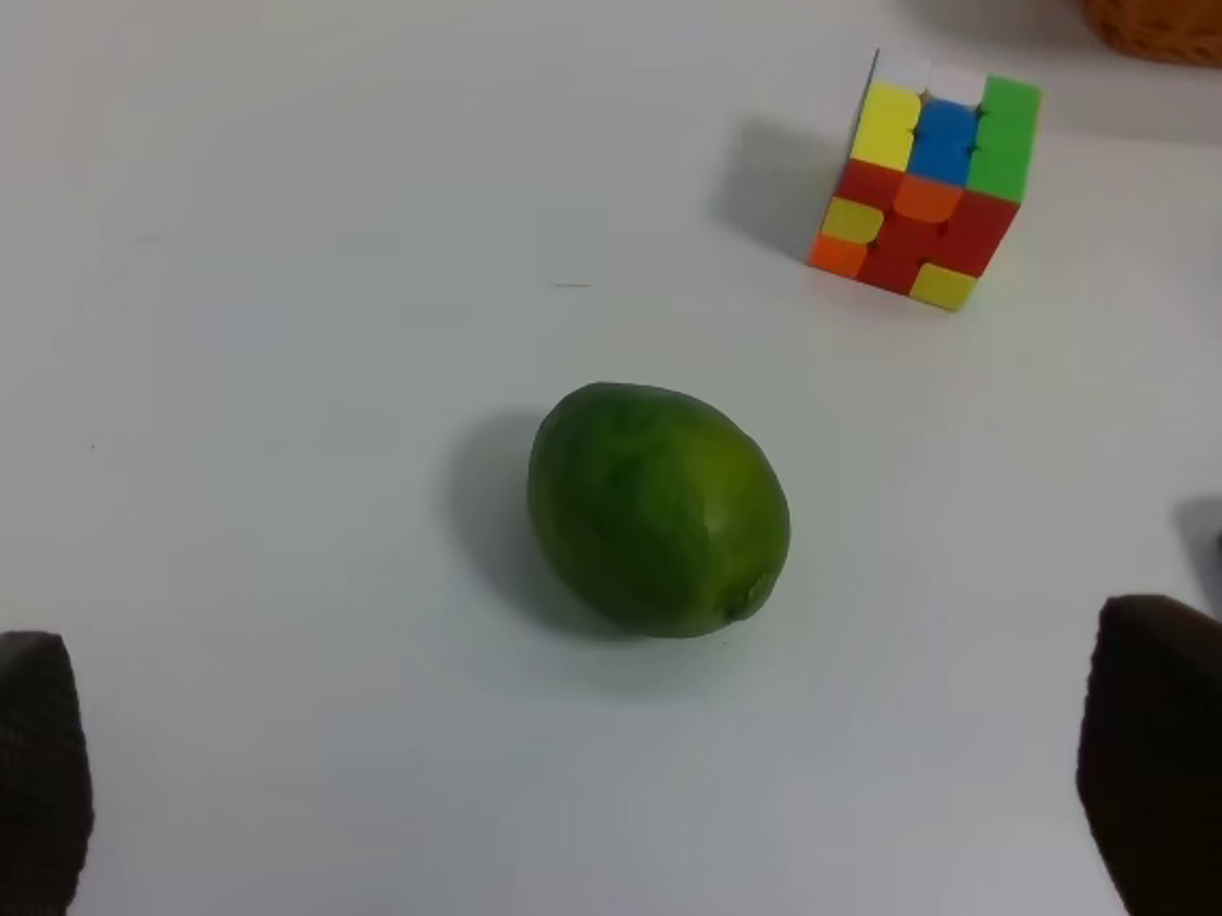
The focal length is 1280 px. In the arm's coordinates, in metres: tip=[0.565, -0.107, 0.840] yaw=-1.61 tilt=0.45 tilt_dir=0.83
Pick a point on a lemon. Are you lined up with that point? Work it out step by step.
Lemon: pixel (660, 508)
Going straight down, the gripper lands at: (798, 502)
Gap right in the image ≈ -0.026 m
Gap up in the image ≈ -0.003 m
Image right, in the arm's axes = (cos(yaw), sin(yaw)) = (cos(-1.61), sin(-1.61)) = (-0.039, -0.999)
Image up, in the arm's axes = (-sin(yaw), cos(yaw)) = (0.999, -0.039)
Move = gap right × image right + gap up × image up = -0.026 × (-0.039, -0.999) + (-0.003) × (0.999, -0.039) = (-0.002, 0.026) m
Target = tip + move = (0.565, -0.107) + (-0.002, 0.026) = (0.563, -0.081) m
Distance to move = √((-0.002)² + 0.026²) = 0.026 m
Lined up (within 0.02 m)? 0.026 ≥ 0.02, so no
